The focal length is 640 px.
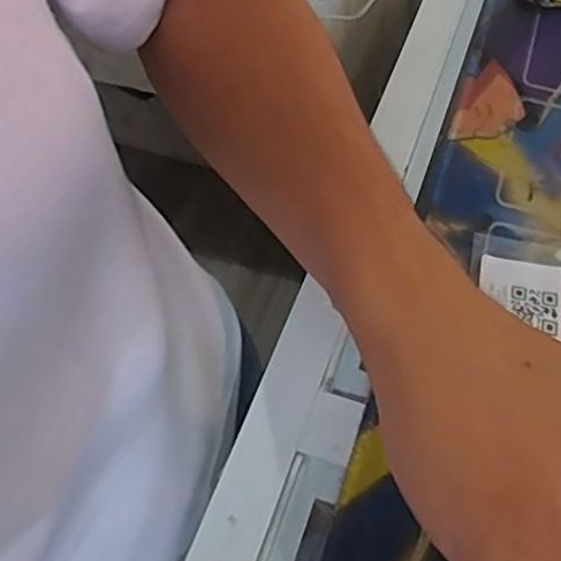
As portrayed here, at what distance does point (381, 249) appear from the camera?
20.8 cm

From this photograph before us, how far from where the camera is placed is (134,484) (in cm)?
33.9

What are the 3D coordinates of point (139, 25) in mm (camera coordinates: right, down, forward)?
(-63, -118, 294)

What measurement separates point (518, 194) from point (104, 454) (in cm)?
21.9

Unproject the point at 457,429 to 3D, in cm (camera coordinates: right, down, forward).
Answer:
(4.6, 3.6, 16.7)

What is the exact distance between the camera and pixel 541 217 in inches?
12.09

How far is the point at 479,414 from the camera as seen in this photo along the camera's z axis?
0.543 ft

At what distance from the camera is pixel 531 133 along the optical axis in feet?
1.072

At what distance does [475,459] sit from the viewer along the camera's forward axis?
0.163m

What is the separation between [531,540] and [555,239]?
7.30 inches

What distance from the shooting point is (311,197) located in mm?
238

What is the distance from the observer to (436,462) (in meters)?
0.171

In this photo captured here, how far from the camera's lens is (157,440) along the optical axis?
0.348 m

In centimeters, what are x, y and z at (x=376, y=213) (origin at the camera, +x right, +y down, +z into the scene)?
(3.4, -2.3, 21.8)
